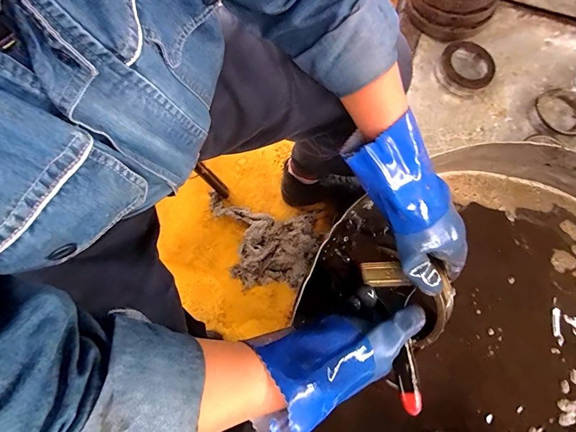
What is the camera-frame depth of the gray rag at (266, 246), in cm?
76.5
